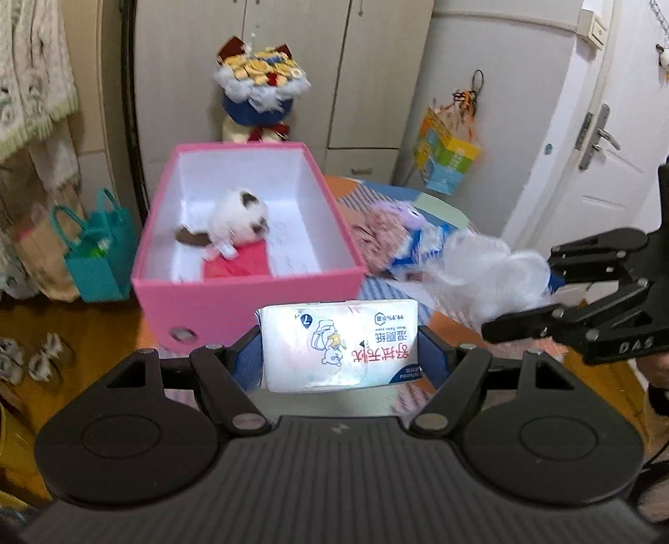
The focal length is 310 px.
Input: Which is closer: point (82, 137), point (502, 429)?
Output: Point (502, 429) is nearer the lens.
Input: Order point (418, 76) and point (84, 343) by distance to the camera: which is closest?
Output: Point (84, 343), it seems.
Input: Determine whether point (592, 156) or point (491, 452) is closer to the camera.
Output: I'd say point (491, 452).
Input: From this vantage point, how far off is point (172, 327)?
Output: 254 mm or so.
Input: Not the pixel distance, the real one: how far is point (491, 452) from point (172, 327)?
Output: Approximately 277 mm.
